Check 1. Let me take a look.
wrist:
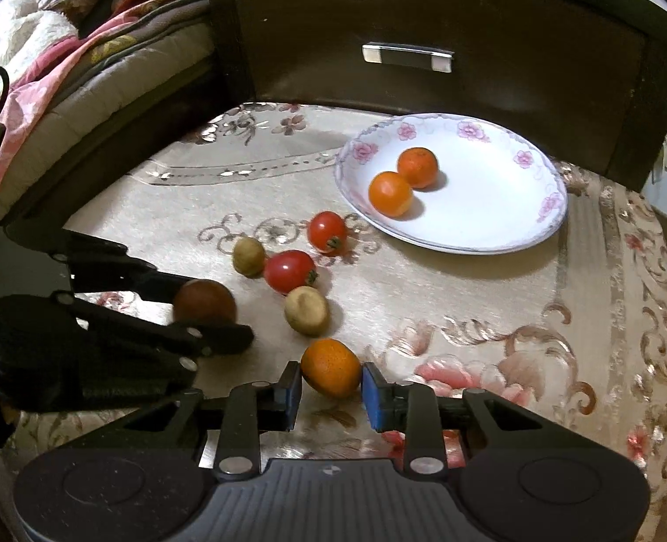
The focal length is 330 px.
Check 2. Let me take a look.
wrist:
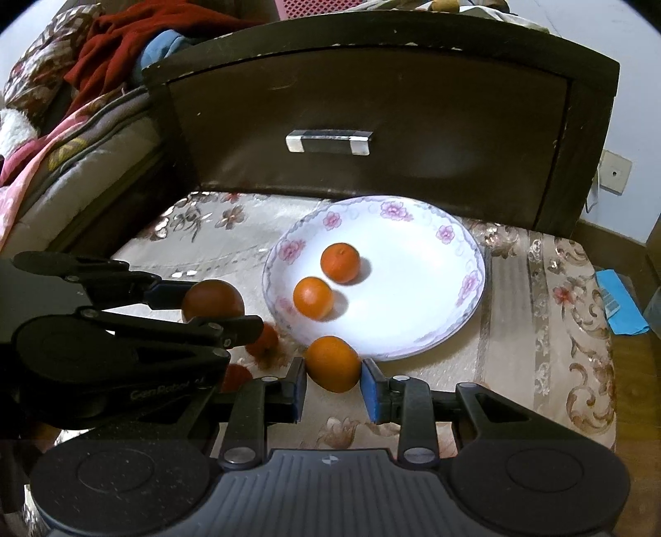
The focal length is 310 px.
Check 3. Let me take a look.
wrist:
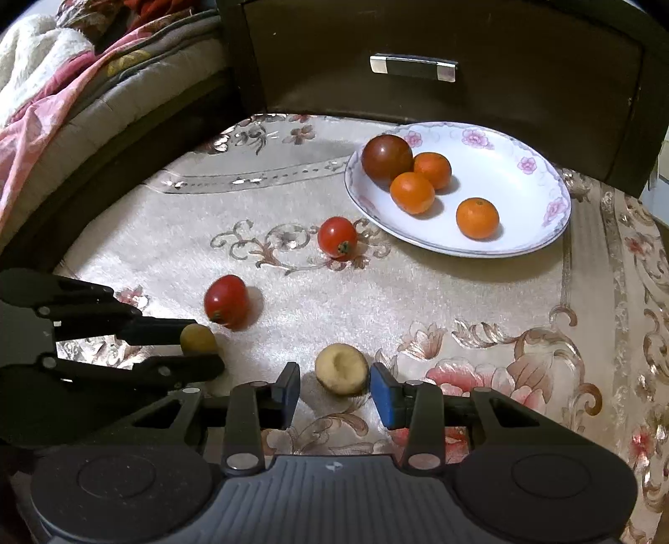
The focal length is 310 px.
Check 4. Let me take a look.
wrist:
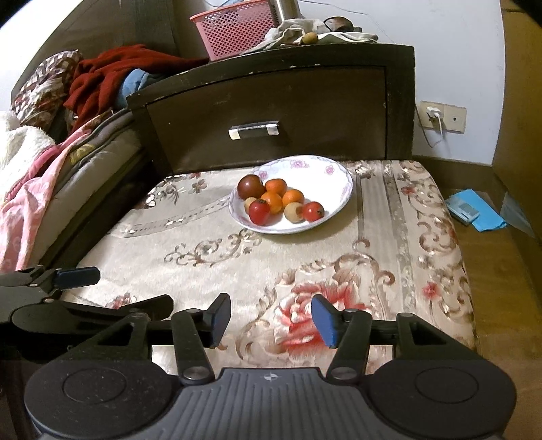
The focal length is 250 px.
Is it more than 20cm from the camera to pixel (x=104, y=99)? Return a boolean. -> true
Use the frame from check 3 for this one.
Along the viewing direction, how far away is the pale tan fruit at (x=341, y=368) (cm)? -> 14.3cm
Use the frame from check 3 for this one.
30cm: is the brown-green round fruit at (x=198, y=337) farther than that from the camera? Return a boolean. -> false
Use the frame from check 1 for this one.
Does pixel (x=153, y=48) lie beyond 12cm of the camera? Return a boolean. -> true
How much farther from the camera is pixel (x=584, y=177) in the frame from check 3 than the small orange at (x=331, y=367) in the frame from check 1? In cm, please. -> 9.3cm
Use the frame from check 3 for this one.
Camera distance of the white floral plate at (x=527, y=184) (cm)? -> 21.9cm
